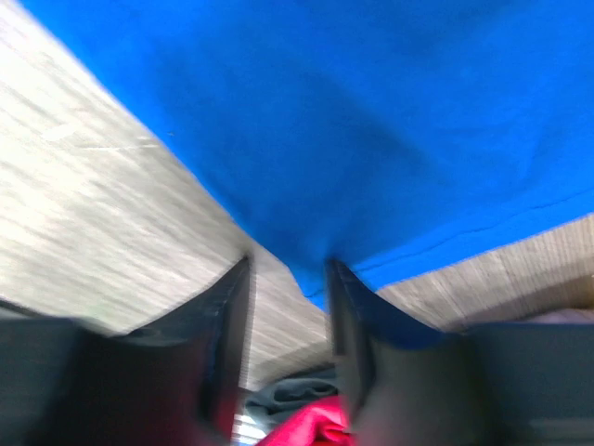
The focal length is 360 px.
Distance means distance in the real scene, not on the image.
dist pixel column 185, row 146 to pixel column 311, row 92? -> My estimate is 3.9 cm.
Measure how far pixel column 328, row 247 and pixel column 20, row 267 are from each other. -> About 12.0 cm apart.
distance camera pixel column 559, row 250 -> It's roughly 16.0 cm from the lens.
